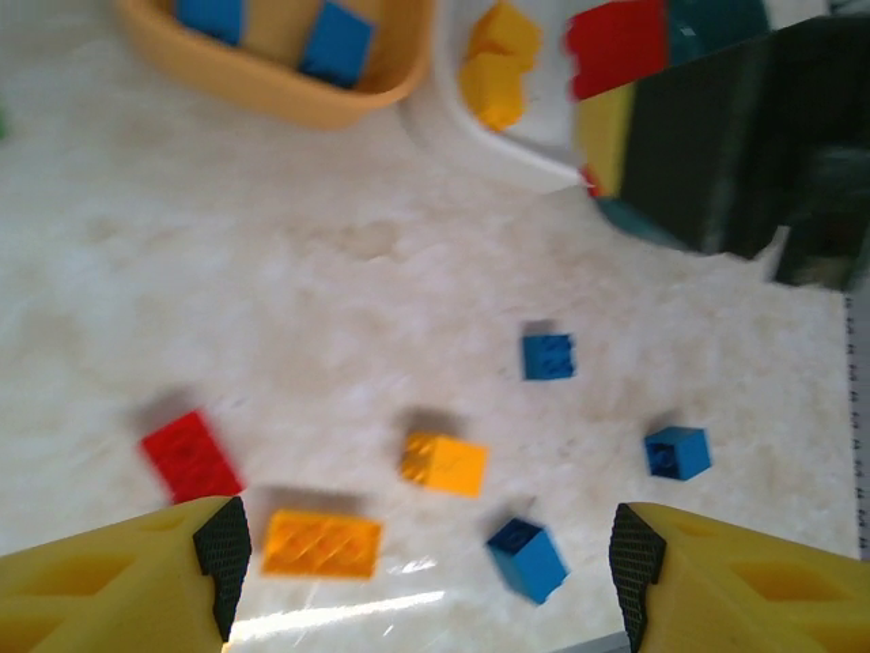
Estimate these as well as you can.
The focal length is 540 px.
If the image were flipped vertically, which would be further left, the blue brick at (x=526, y=558) or the yellow brick at (x=306, y=543)?
The yellow brick

If a spotlight sweeping sideways lit the blue brick at (x=526, y=558) first and then the yellow brick at (x=306, y=543), which way was it moving, right or left?
Left

